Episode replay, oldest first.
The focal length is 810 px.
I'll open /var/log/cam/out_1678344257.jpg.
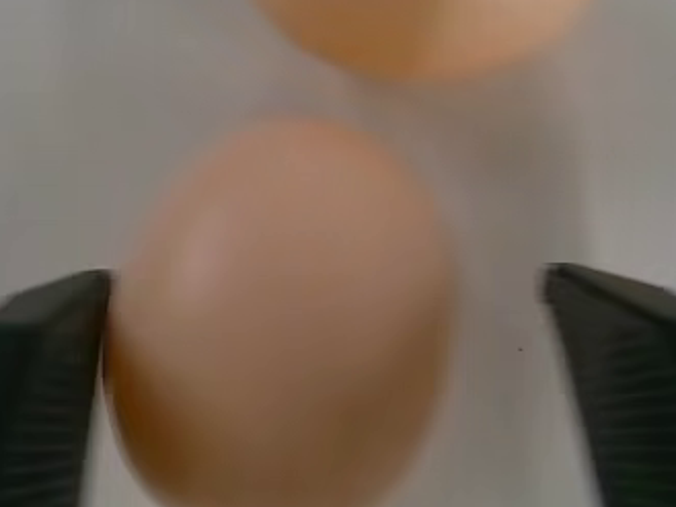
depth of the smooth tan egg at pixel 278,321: 8.1 centimetres.
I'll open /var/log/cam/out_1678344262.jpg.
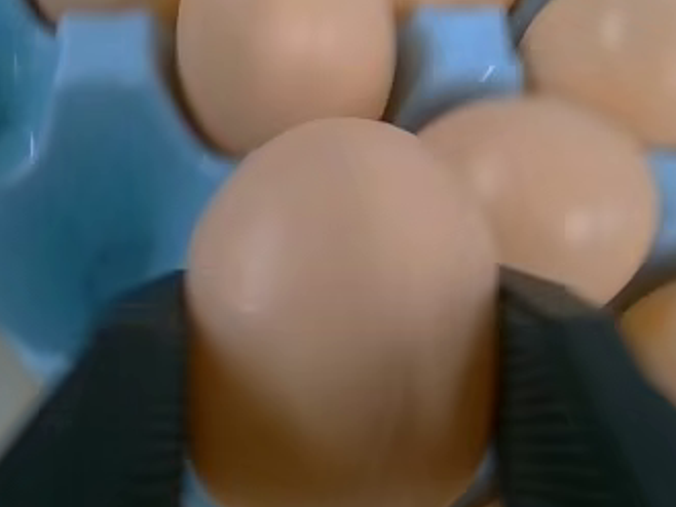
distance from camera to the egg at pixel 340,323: 7.9 centimetres.
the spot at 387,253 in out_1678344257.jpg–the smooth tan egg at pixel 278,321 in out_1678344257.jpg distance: 1.4 centimetres.
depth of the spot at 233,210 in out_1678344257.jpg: 8.5 centimetres.
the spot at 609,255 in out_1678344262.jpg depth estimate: 14.0 centimetres.
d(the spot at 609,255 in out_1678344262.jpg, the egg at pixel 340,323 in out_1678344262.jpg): 7.6 centimetres.
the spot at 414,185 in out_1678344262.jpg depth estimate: 8.7 centimetres.
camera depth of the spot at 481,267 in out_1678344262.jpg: 8.7 centimetres.
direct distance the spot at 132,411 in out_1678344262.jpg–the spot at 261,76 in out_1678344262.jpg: 10.5 centimetres.
